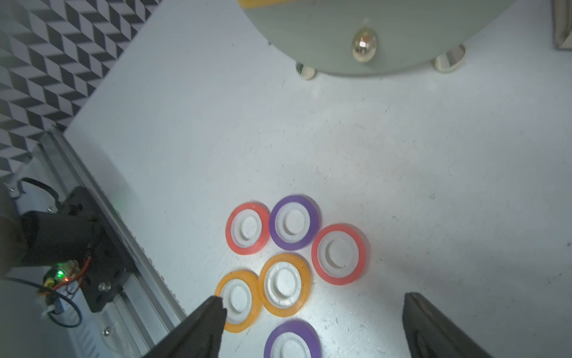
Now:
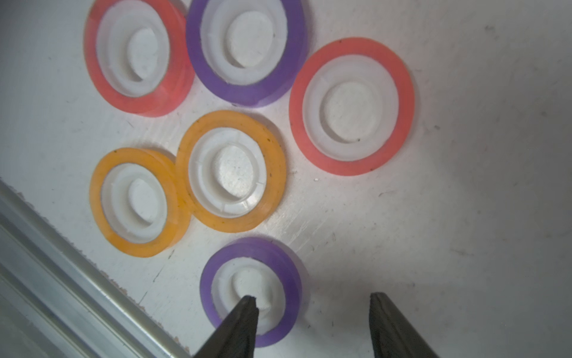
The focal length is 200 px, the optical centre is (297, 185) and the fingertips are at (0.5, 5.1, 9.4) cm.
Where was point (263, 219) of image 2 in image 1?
[299, 309]
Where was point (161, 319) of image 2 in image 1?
out of view
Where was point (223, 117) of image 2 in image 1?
[282, 257]
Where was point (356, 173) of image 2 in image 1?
[344, 283]
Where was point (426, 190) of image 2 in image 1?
[381, 292]
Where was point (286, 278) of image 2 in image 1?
[312, 347]
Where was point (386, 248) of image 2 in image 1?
[366, 327]
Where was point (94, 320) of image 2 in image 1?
out of view
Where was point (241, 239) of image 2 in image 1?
[287, 321]
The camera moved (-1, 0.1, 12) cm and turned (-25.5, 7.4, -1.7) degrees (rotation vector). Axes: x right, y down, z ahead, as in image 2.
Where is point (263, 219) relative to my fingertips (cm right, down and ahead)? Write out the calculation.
Same point in image 1: (299, 309)
Lens distortion: small, but non-square pixels can throw off triangulation
Depth by eye ≈ 9.6 cm
Right of the camera = (x - centre x) * depth / focal length = (263 - 297) * 9.6 / 200 = -1.6 cm
Down from the camera = (y - centre y) * depth / focal length = (219 - 185) * 9.6 / 200 = 1.6 cm
Offset = (right, down, depth) - fingertips = (-1.6, 1.6, 9.6) - (0.5, 5.1, 9.4) = (-2.1, -3.5, 0.2) cm
Between the fingers? no
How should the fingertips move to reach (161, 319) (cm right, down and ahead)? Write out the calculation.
Same point in image 1: out of view, so can't triangulate
Depth by eye ≈ 11.6 cm
Right of the camera ≈ -7.9 cm
Down from the camera ≈ 7.2 cm
Offset = (right, down, depth) - fingertips = (-7.9, 7.2, 11.6) - (0.5, 5.1, 9.4) = (-8.4, 2.1, 2.2) cm
Between the fingers? no
